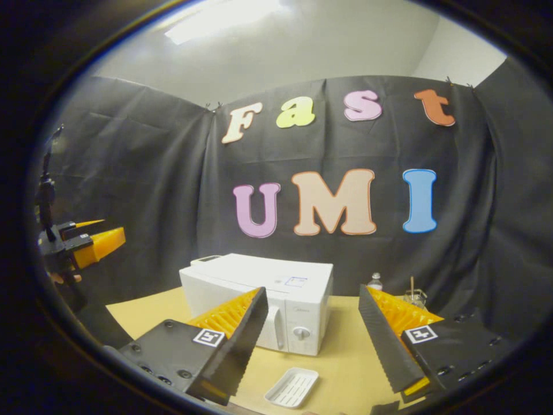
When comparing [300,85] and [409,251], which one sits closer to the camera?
[409,251]

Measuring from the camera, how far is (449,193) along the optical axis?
52.4 cm

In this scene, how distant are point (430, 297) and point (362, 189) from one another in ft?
2.255

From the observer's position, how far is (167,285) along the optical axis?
34.84 inches

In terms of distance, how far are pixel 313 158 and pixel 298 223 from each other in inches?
13.59

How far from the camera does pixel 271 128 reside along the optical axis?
942mm

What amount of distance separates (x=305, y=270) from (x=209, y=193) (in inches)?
32.70

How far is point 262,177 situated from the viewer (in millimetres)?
931

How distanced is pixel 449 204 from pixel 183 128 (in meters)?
1.522

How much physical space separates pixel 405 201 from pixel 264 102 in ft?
3.332

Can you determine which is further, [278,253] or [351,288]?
[278,253]

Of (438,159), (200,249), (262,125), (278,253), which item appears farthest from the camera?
(200,249)

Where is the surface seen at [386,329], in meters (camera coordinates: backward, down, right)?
(-0.065, 0.075, 0.054)

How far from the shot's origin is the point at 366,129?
0.708 m

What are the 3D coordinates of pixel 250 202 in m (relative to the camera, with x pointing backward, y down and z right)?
(-0.955, -0.029, -0.136)

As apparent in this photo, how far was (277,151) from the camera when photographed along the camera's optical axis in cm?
90.4

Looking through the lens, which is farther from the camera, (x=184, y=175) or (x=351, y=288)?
(x=184, y=175)

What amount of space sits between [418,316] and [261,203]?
0.877m

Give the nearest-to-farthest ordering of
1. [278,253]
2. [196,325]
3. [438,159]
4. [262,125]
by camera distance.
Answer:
[196,325] < [438,159] < [278,253] < [262,125]

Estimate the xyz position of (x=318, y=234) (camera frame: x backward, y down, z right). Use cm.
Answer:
(-78.8, 13.6, 18.2)

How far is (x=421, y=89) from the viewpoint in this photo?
55.4cm

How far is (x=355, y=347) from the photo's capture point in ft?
1.168

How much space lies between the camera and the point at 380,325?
0.075m
